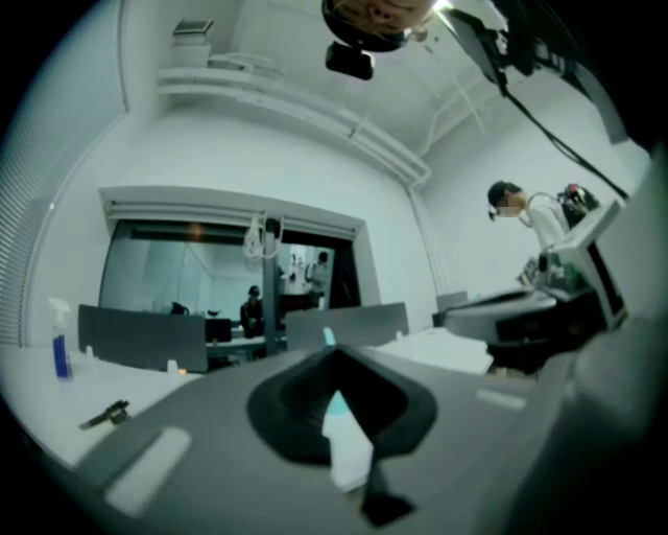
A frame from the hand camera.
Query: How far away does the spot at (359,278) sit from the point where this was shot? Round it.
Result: 142 cm
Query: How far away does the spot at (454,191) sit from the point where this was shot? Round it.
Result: 178 cm
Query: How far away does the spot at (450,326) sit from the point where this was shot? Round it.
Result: 12 cm
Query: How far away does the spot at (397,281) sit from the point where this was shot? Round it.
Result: 135 cm
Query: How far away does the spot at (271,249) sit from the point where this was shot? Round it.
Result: 113 cm
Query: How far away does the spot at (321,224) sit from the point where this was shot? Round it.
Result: 135 cm
